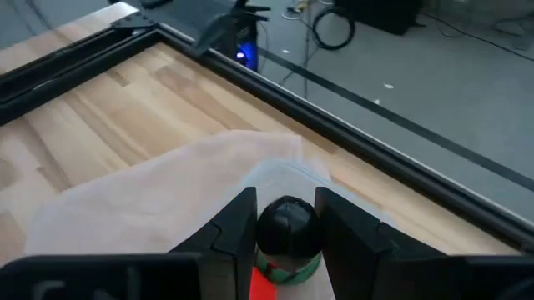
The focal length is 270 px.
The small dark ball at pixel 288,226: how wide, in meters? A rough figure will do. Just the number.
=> 0.02
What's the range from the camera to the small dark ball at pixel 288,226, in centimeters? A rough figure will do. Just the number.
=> 9
